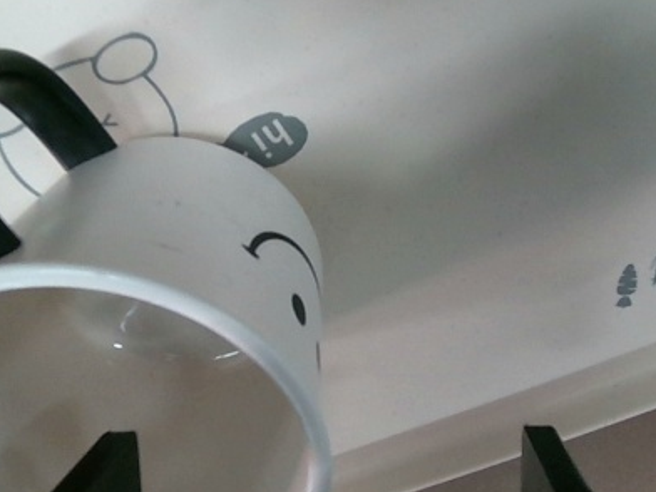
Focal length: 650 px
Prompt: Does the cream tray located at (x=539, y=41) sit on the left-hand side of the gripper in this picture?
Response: Nope

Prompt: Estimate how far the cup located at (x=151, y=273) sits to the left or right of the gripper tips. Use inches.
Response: 1.2 in to the left

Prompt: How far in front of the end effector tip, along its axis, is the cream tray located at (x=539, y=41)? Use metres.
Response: 0.033 m

